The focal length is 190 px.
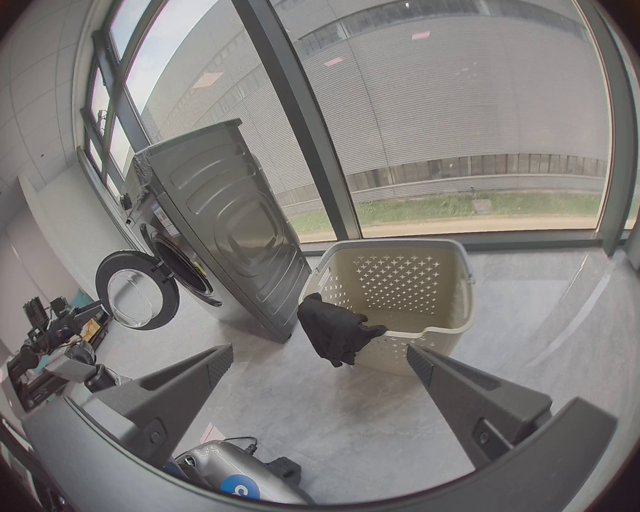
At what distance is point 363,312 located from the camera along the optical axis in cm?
72.9

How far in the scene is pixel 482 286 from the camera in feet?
1.978

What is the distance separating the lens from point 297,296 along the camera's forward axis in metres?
0.830

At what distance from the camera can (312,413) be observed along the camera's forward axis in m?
0.506

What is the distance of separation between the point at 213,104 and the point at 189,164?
2.153ft

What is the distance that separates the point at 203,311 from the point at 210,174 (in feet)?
3.507

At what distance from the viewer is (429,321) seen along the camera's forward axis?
0.590m

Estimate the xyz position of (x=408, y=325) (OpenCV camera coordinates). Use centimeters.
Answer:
(32.5, 25.3, 62.1)

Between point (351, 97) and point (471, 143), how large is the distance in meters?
0.488

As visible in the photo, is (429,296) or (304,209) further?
(304,209)

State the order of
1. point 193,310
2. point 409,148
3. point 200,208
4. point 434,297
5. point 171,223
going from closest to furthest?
point 171,223 → point 200,208 → point 434,297 → point 409,148 → point 193,310

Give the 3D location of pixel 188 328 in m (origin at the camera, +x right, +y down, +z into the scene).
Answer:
(-0.902, 0.507, 1.069)

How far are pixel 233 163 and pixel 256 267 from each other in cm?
36.0

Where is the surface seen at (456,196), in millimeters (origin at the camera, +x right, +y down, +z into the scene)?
(593, -254, 678)

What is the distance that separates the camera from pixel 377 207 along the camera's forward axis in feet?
2.864

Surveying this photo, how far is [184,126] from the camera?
0.877 meters

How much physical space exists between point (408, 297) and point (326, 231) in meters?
0.620

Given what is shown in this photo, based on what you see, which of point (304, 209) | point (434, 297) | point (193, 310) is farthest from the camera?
point (193, 310)

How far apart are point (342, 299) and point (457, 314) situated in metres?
0.358

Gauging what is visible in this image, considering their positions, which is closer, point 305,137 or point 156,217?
point 156,217

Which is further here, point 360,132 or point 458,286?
point 360,132

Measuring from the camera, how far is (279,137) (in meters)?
0.768

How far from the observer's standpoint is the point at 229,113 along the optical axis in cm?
73.2
